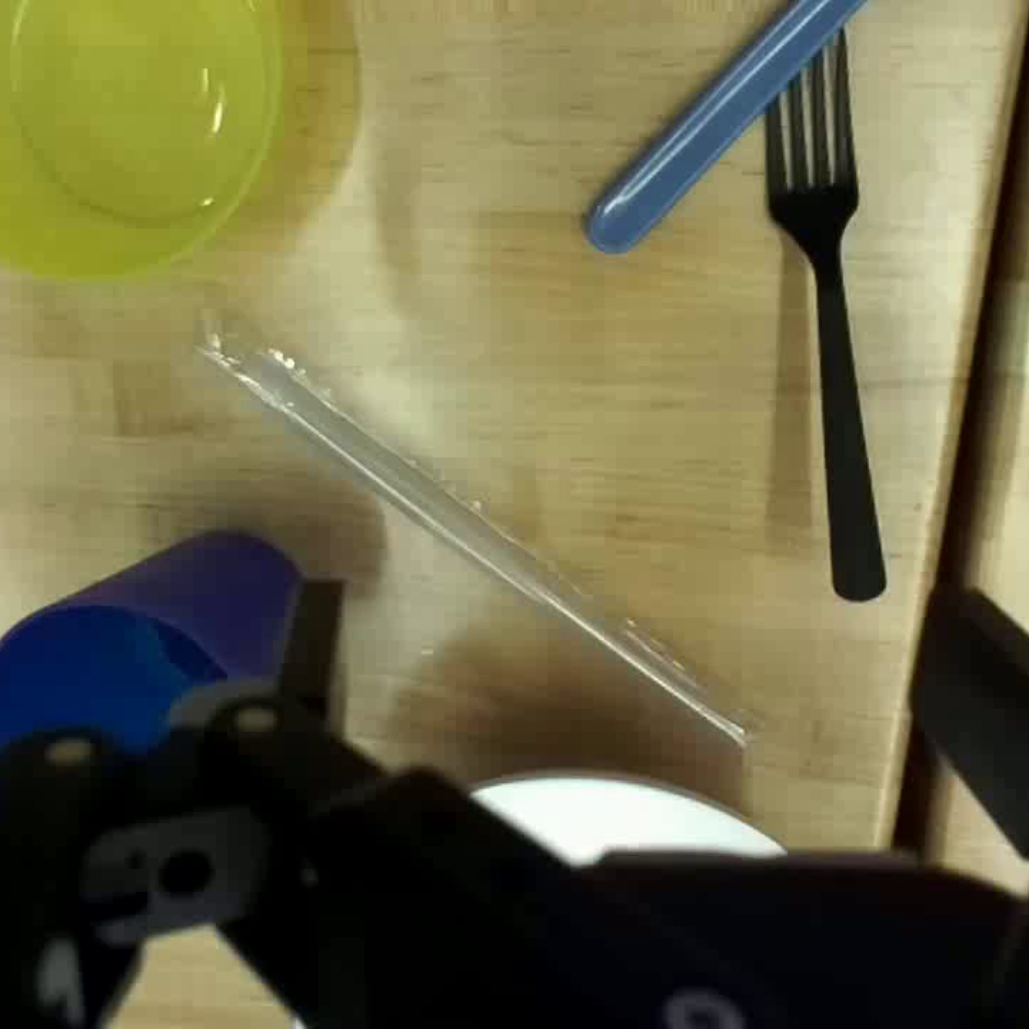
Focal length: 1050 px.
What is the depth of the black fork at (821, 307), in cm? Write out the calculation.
Physical size ~ 15.0 cm
Edges: (804, 71), (842, 596)
Size in the image = sqrt((842 - 804)**2 + (596 - 71)**2) = 526 px
Depth = focal length * physical size / size in the image = 1050 * 15.0 / 526 = 29.9 cm
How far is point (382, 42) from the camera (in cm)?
31.3
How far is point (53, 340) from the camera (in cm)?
35.6
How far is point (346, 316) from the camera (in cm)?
33.8
